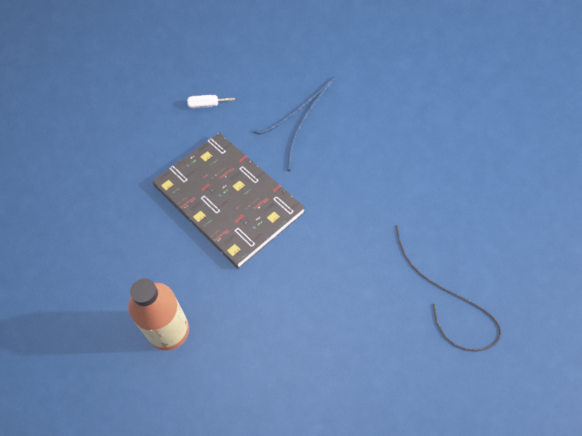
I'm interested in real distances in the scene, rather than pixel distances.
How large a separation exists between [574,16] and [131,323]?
100.9cm

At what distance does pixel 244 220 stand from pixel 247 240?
0.036m

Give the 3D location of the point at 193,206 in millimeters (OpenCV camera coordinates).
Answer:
(-151, -18, 844)

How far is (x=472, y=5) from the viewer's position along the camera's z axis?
1094 millimetres

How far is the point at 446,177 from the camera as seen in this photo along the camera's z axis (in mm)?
887

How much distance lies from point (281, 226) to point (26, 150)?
463mm

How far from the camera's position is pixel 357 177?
888mm

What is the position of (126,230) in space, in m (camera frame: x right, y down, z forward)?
(-0.255, 0.020, 0.841)

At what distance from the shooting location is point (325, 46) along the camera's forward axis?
103.8 centimetres

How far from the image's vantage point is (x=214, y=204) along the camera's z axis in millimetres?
845

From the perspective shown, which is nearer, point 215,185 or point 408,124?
point 215,185

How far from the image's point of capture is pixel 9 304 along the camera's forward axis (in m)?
0.782

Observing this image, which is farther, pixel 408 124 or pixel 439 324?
pixel 408 124

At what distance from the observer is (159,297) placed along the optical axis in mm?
650

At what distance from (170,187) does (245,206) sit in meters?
0.126

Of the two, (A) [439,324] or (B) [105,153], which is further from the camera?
(B) [105,153]

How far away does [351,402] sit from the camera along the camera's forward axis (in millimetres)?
712

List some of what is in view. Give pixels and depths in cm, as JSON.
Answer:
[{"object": "book", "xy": [229, 199], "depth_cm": 85.0}]
